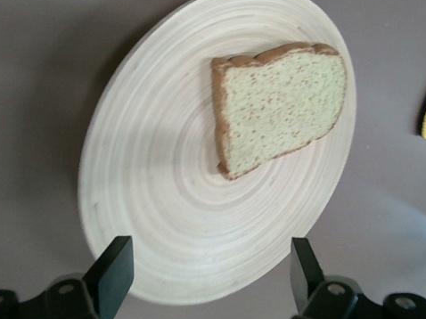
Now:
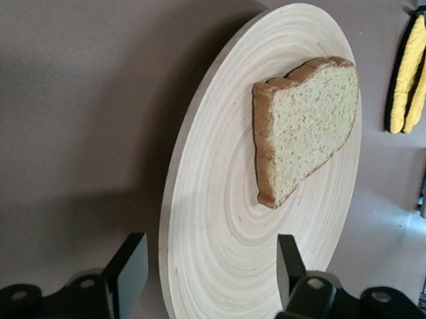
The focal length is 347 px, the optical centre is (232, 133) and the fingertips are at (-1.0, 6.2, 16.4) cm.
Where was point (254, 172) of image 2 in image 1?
[214, 143]
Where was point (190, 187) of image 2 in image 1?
[121, 139]
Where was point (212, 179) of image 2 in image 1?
[157, 138]
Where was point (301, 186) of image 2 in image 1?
[271, 167]
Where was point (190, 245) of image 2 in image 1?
[121, 189]
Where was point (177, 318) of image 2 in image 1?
[92, 245]
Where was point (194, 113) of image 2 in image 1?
[118, 73]
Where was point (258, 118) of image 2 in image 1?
[215, 92]
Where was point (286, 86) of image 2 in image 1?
[243, 65]
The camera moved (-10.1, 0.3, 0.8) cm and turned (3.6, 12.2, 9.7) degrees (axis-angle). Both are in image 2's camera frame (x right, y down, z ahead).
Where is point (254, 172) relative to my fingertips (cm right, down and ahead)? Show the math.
Same point in image 1: (214, 143)
Lens distortion: small
With the camera's turn undone = (214, 143) rotated by (-3.6, -12.2, -9.7) degrees = (142, 175)
Disparity in x = 142 − 254 = -112 px
Pixels from centre = 142 − 232 = -90 px
Depth = (focal length × move right − pixels from centre × move ahead) / disparity = (347 × (-10.1) − (-90) × 0.8) / (-112) = (-3504.7 − (-72)) / (-112) = -3432.7 / (-112) = 30.6 cm
Right of the camera = (x − centre x) × depth / focal length = (254 − 232) × 30.6 / 347 = 1.9 cm
Down from the camera = (y − centre y) × depth / focal length = (172 − 133) × 30.6 / 347 = 3.4 cm
From the fingertips = (right, down, depth) − fingertips = (1.9, 3.4, 30.6) − (-1.0, 6.2, 16.4) = (2.9, -2.8, 14.2) cm
Is that point where the fingertips would close? no
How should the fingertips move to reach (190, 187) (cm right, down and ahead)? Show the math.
Same point in image 1: (121, 139)
Lens distortion: small
With the camera's turn undone = (121, 139) rotated by (-3.6, -12.2, -9.7) degrees = (37, 190)
Disparity in x = 37 − 190 = -153 px
Pixels from centre = 37 − 232 = -195 px
Depth = (focal length × move right − pixels from centre × move ahead) / disparity = (347 × (-10.1) − (-195) × 0.8) / (-153) = (-3504.7 − (-156)) / (-153) = -3348.7 / (-153) = 21.9 cm
Right of the camera = (x − centre x) × depth / focal length = (190 − 232) × 21.9 / 347 = -2.7 cm
Down from the camera = (y − centre y) × depth / focal length = (187 − 133) × 21.9 / 347 = 3.4 cm
From the fingertips = (right, down, depth) − fingertips = (-2.7, 3.4, 21.9) − (-1.0, 6.2, 16.4) = (-1.7, -2.8, 5.5) cm
Is that point where the fingertips would close? no
